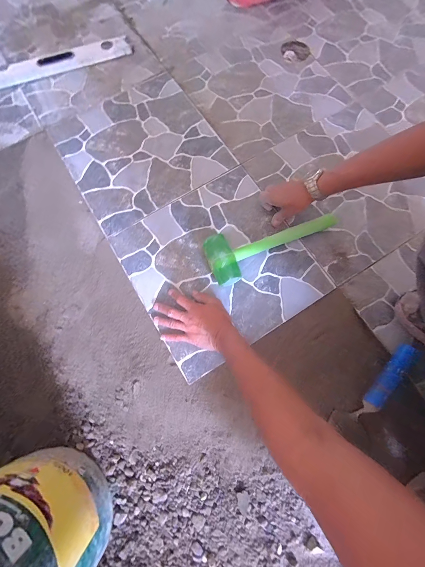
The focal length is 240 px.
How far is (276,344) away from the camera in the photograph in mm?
586

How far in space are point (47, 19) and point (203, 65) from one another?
536mm

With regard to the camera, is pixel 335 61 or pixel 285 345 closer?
pixel 285 345

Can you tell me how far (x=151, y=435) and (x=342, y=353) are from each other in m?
0.461

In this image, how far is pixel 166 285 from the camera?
0.569 meters

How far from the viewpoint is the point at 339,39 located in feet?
2.404

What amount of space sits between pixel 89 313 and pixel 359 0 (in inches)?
48.86

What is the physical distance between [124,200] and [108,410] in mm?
499

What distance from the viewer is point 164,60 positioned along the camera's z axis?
728 mm

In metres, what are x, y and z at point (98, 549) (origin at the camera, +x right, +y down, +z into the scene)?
(-0.199, 0.463, 0.422)

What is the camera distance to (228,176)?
63.7cm

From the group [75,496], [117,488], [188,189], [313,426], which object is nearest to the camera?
[313,426]

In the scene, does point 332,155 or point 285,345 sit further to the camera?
point 332,155

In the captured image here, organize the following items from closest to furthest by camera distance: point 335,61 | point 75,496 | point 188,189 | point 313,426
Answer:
point 313,426 → point 75,496 → point 188,189 → point 335,61

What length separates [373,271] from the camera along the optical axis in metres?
0.574

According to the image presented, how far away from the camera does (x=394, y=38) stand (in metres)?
0.722

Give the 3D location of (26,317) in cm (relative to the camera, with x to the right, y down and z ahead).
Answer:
(-44.1, 8.0, 57.2)

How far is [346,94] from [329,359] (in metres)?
0.744

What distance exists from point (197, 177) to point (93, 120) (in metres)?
0.352

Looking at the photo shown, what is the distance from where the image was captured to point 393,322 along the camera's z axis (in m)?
0.546

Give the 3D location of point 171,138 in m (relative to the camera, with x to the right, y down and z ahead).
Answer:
(-0.112, -0.400, 0.668)

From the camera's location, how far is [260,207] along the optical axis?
619mm
